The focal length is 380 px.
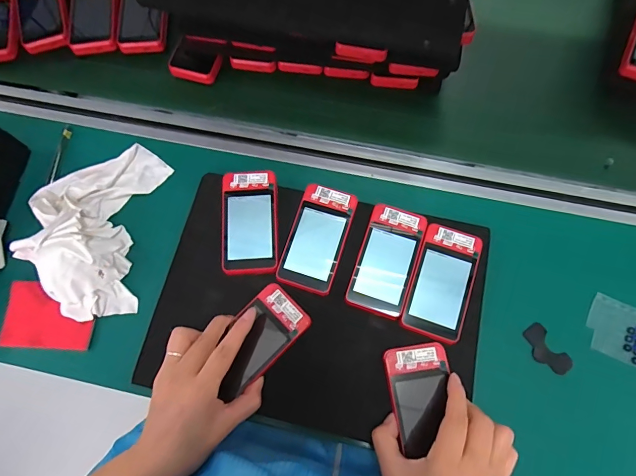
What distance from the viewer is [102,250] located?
424mm

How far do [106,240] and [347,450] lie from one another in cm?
35.3

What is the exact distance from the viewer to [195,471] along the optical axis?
33.6 centimetres

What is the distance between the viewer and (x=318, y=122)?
0.55 meters

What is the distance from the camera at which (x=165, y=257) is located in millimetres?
440

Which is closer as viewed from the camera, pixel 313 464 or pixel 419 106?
pixel 313 464

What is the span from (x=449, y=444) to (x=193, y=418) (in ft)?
0.72

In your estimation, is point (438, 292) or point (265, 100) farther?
point (265, 100)

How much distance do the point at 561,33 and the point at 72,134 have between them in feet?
2.21

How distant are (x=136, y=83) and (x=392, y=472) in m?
0.57

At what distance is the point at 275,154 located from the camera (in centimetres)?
47.6

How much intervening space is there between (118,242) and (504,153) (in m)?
0.52

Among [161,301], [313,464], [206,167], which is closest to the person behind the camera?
[313,464]

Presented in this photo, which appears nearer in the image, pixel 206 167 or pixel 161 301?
pixel 161 301

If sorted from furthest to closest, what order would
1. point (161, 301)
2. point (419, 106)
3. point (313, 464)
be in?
point (419, 106) > point (161, 301) > point (313, 464)

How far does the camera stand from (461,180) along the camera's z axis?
1.578ft

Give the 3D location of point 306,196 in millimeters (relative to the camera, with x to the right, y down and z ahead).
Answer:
(-13, -47, 433)

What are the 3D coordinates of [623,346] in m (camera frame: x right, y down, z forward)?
(0.326, 0.116, 0.406)

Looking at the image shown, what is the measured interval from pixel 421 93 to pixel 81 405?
1.64 meters

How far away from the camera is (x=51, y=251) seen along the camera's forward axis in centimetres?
39.6

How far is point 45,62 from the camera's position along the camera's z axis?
531 mm

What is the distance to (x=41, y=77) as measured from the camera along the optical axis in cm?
53.5

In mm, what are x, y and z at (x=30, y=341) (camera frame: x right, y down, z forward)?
(-313, 114, 415)
